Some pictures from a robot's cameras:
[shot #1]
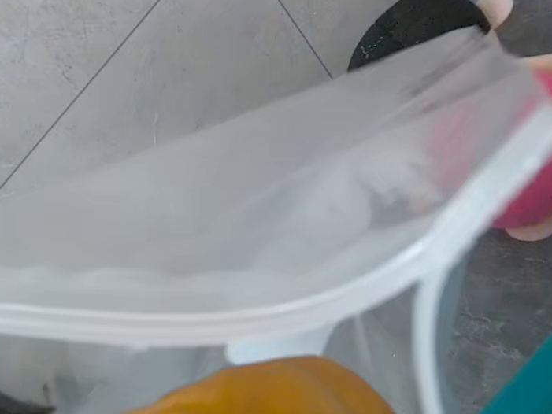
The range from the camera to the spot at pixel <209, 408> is 0.077 m.
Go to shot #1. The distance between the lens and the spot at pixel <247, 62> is 0.536 m.
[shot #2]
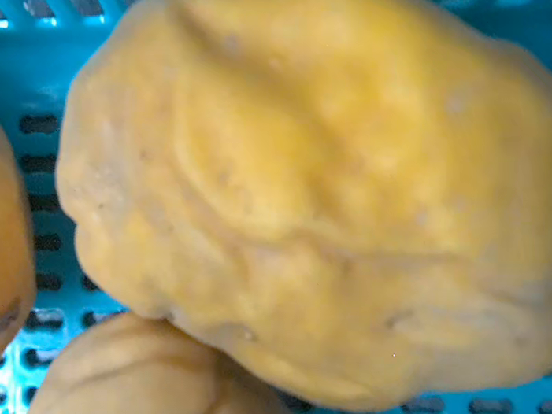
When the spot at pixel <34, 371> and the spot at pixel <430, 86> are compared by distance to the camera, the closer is the spot at pixel <430, 86>.
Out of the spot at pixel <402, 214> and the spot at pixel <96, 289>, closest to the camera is the spot at pixel <402, 214>.
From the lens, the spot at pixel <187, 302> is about 0.074 m away.
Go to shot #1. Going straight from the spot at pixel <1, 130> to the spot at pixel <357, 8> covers 0.378 m.
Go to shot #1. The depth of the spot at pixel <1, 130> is 0.447 m.
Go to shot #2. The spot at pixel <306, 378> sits 0.076 m from the camera.
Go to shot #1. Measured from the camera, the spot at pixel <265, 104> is 0.562 m away.
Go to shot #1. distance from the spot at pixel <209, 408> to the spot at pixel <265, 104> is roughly 0.502 m
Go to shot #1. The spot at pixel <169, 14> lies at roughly 0.482 m from the camera.
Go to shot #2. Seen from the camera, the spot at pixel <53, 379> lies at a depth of 0.084 m.
